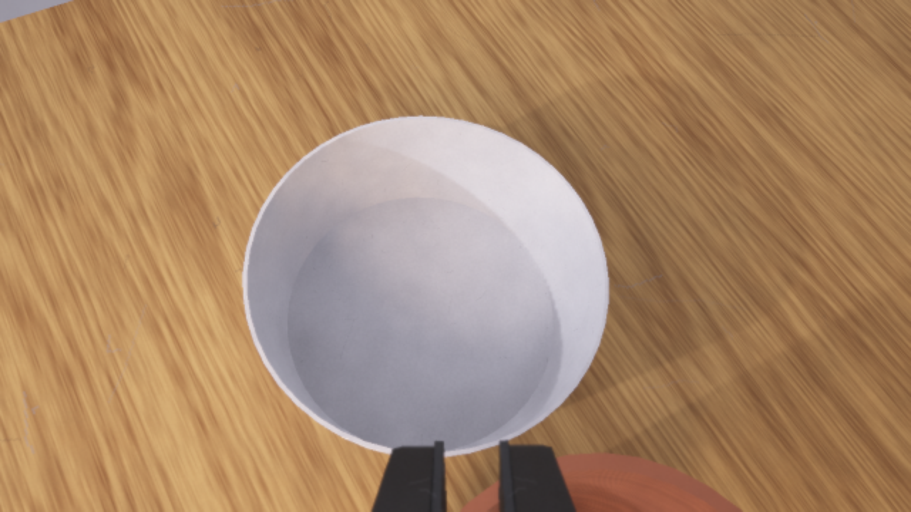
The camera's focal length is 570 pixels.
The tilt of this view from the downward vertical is 24 degrees.
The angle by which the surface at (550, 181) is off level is 87 degrees.
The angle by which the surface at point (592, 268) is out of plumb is 3 degrees.
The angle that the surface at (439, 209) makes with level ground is 0 degrees.
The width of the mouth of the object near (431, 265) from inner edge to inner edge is 10 cm.
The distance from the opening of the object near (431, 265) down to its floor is 4 cm.
